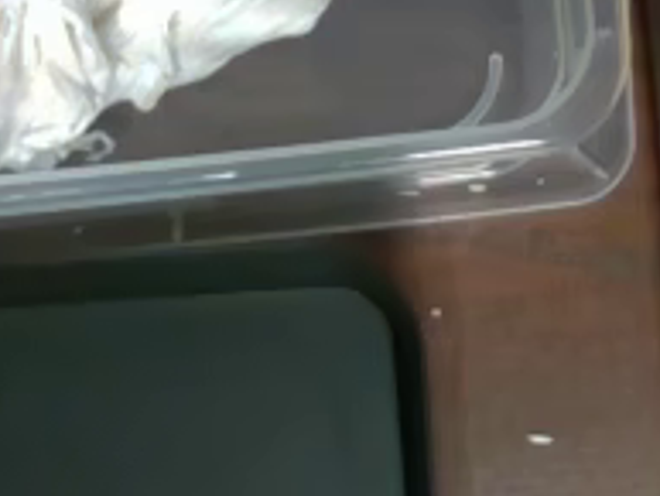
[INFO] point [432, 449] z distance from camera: 11.7 in
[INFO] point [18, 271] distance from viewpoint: 12.1 in
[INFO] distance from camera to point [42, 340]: 12.3 in
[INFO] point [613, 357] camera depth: 11.6 in
